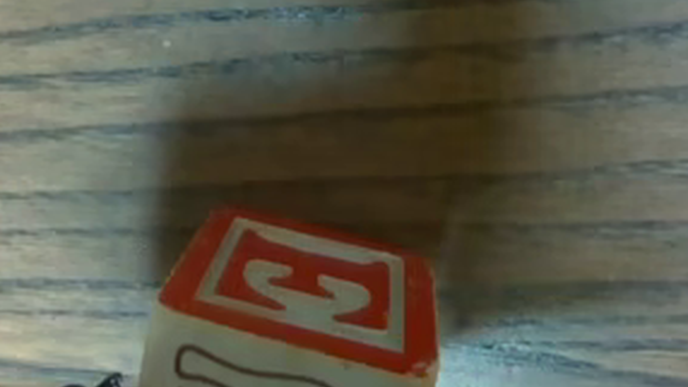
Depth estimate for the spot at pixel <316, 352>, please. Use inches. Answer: 3.1 inches
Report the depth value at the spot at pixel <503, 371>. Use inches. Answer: 4.4 inches
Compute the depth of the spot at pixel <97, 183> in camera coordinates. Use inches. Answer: 4.2 inches
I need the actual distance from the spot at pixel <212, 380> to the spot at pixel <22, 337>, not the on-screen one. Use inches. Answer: 2.0 inches
